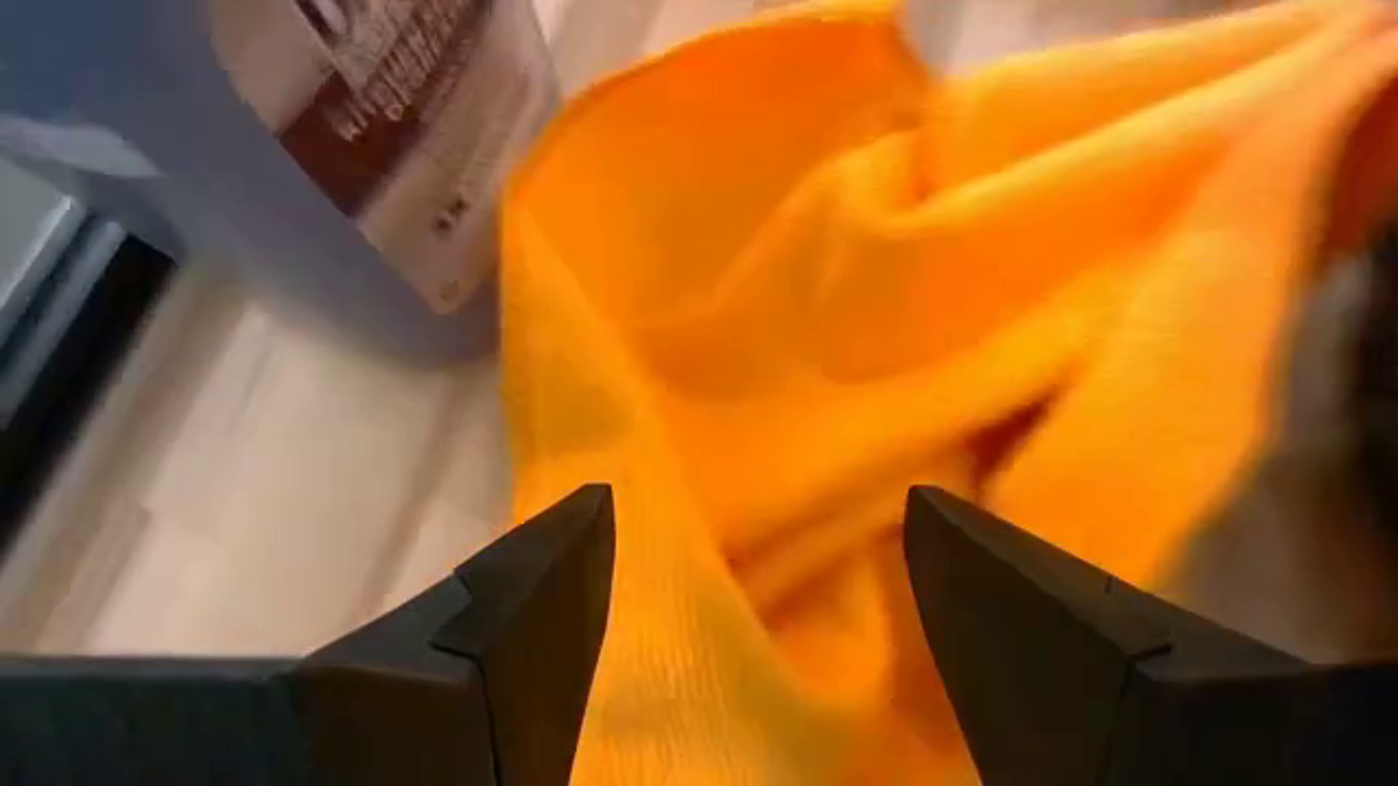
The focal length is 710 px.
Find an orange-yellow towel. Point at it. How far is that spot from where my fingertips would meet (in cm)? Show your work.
Where the fingertips would meet: at (769, 522), depth ~ 11.0 cm
Orange-yellow towel: at (881, 276), depth ~ 15.1 cm
Ahead = object depth - fingertip depth = 15.1 - 11.0 = 4.1 cm
Right of the fingertips ~ 2.8 cm
Down from the fingertips ~ -4.5 cm
Distance = sqrt(ahead**2 + right**2 + down**2) = sqrt(4.1**2 + 2.8**2 + (-4.5)**2) = 6.7 cm
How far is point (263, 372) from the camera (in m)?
0.19
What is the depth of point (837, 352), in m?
0.16
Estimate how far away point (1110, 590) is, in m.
0.07
